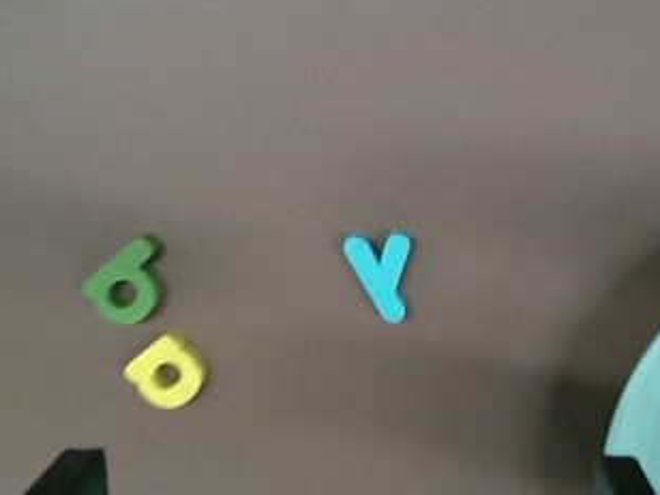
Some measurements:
1. what depth is the point at 369,346 at
About 31.7 centimeters.
2. what depth is the point at 637,313 at
About 29.7 centimeters.
3. what depth is the point at 266,48 at
About 29.3 centimeters.
